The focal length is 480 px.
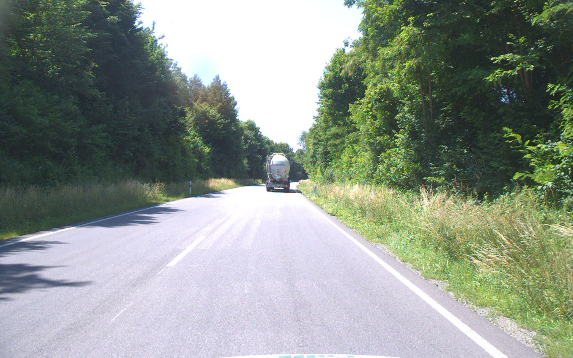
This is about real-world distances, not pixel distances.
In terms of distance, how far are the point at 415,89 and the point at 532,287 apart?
20749 millimetres

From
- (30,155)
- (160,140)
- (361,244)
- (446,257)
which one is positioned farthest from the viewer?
(160,140)

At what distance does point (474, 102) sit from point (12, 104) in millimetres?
19167

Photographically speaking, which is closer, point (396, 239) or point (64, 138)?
point (396, 239)

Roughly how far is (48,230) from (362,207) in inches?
426

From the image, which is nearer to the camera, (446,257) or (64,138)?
(446,257)

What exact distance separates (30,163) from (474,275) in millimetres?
20578

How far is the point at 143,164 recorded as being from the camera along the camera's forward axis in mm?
37978

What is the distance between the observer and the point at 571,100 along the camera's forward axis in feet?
37.6

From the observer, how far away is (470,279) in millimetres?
7328

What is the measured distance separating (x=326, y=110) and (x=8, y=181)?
32259 mm

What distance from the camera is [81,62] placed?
110 feet

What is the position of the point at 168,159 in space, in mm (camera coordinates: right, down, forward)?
(-12008, -1579, 47237)

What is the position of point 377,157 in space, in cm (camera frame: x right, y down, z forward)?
(588, -122, 3299)

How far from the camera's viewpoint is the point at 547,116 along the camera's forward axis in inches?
557

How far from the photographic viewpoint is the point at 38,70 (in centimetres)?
2876

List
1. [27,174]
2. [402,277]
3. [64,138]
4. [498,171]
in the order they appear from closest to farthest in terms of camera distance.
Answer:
[402,277] → [498,171] → [27,174] → [64,138]

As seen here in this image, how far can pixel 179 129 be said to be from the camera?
160ft

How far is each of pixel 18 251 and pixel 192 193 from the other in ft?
90.3

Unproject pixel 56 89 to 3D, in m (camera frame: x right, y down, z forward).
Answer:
(-13.07, -4.57, 26.85)

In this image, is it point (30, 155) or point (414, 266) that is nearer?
point (414, 266)

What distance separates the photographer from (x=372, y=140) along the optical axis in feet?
104

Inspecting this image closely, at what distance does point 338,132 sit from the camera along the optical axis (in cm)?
5127
